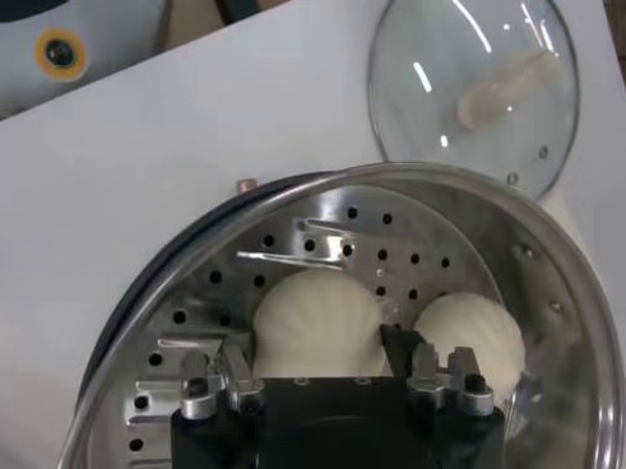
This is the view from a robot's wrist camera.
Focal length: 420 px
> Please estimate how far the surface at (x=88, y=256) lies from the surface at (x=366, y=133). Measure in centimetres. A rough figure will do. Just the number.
28
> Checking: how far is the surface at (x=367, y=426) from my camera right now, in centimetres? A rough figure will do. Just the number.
14
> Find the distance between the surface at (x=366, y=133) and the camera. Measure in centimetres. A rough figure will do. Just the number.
43
